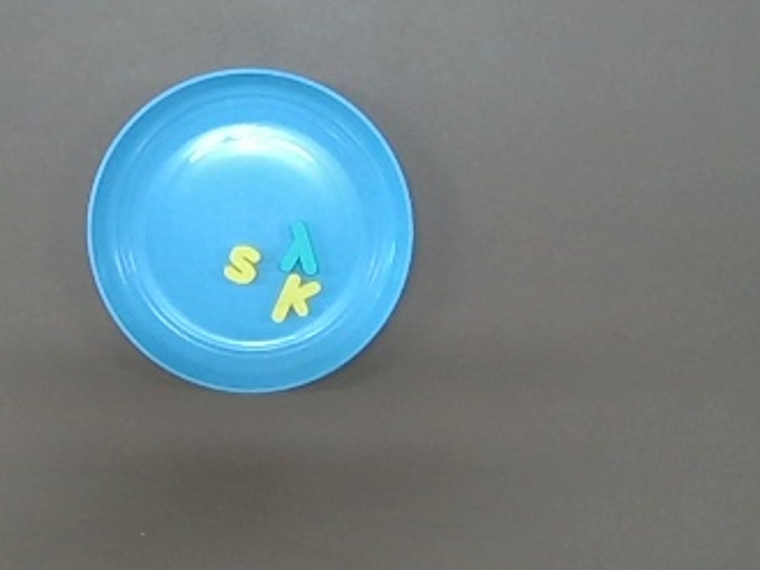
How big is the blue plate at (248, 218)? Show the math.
True span ~ 19.6 cm
Opposite edges: (88, 230), (412, 230)
Span in pixels = 412 - 88 = 324 px
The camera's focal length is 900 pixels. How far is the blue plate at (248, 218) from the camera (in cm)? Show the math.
Distance = focal length * true span / span in pixels = 900 * 19.6 / 324 = 54.4 cm
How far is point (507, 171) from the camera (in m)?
0.558
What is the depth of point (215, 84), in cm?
53.8
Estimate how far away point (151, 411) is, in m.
0.580
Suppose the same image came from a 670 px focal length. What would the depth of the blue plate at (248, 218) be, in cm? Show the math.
Distance = focal length * true span / span in pixels = 670 * 19.6 / 324 = 40.5 cm
